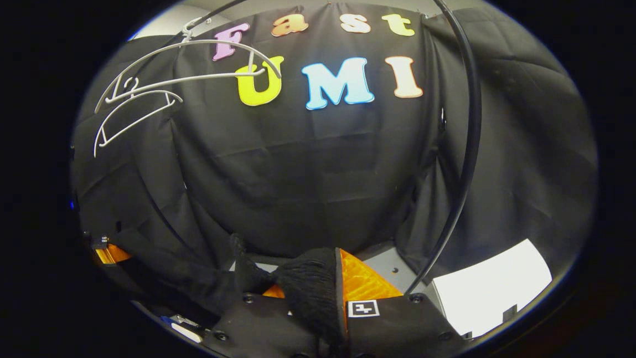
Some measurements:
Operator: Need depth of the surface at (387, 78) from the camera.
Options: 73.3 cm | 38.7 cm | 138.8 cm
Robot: 73.3 cm
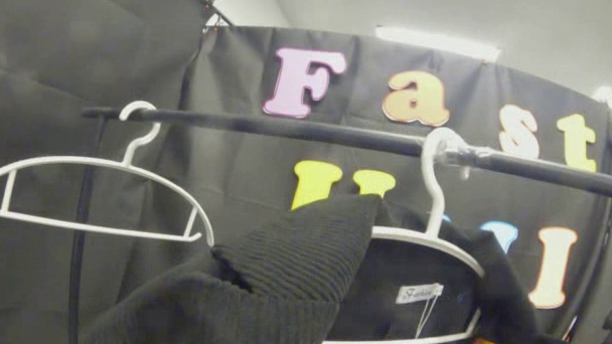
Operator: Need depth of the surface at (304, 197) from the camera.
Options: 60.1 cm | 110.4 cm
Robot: 110.4 cm
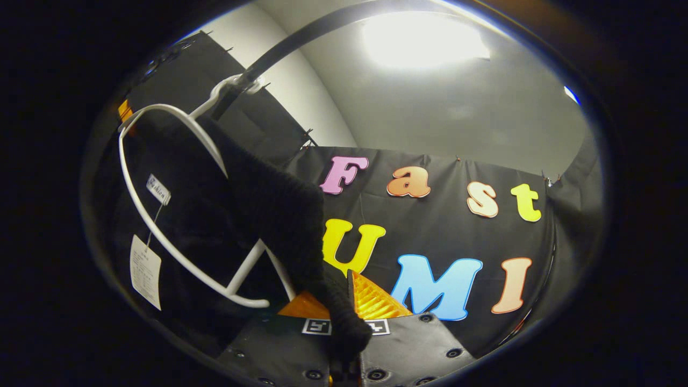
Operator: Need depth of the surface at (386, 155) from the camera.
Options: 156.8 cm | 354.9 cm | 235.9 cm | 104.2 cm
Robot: 104.2 cm
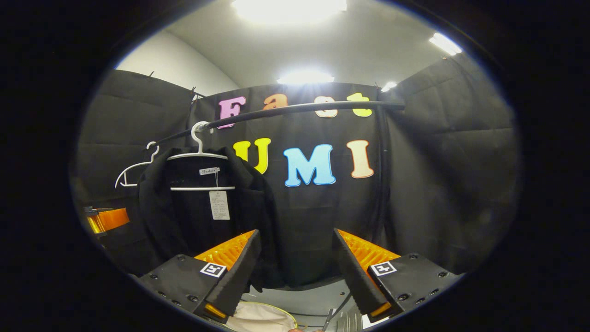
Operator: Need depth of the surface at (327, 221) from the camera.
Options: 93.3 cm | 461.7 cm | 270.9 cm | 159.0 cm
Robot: 93.3 cm
